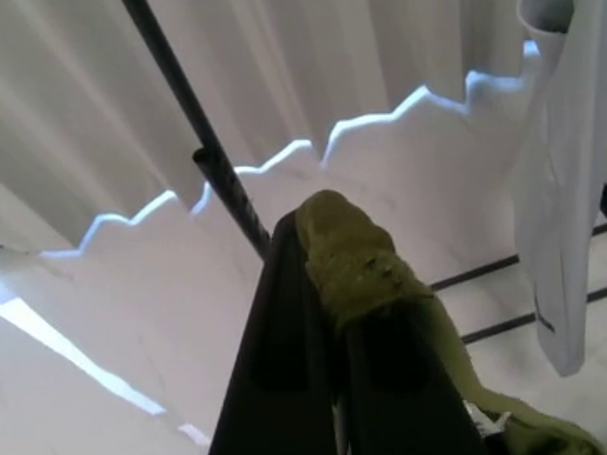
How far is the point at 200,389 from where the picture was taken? approximately 1.316 m
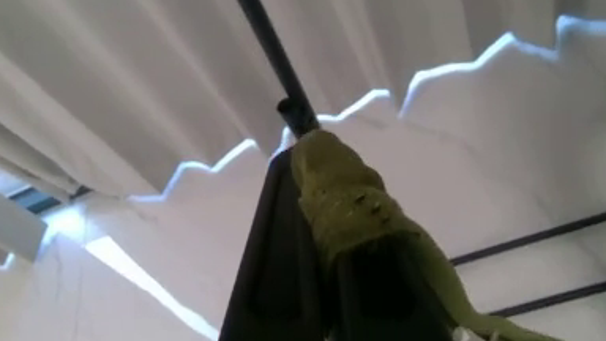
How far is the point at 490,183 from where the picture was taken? approximately 1.310 m
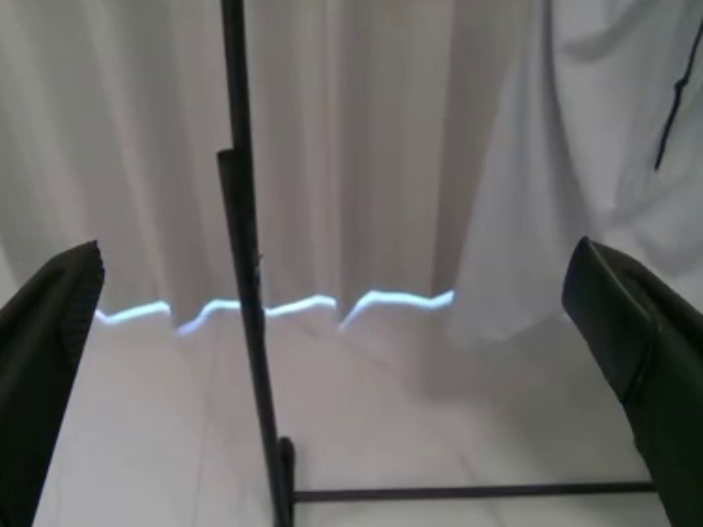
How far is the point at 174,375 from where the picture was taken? approximately 1.390 m
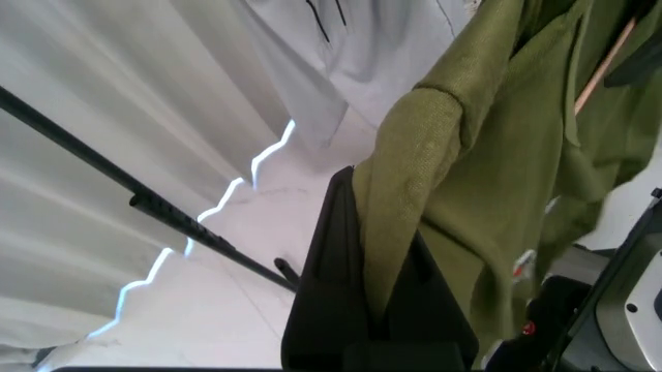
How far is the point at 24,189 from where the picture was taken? approximately 1.004 m
